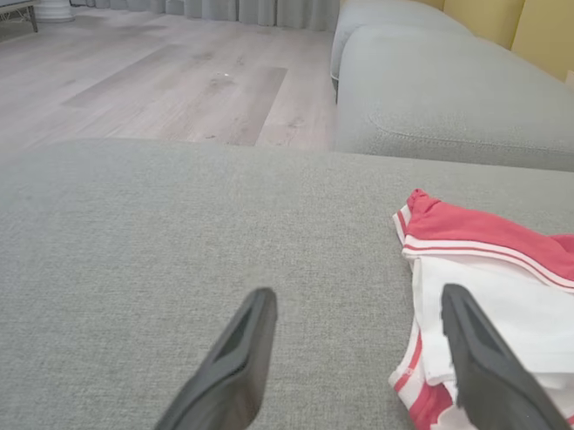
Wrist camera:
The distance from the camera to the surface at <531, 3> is 137.3 centimeters.
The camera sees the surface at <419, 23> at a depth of 169.0 centimeters.
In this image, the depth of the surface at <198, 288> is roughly 26.2 centimeters.
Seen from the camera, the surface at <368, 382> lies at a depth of 20.3 centimeters.
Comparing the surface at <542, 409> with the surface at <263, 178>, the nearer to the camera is the surface at <542, 409>.
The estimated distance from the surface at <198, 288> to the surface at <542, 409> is 22.4 centimeters.
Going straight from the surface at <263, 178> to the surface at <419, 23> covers 158.0 centimeters.
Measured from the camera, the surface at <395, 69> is 90.2 centimeters away.
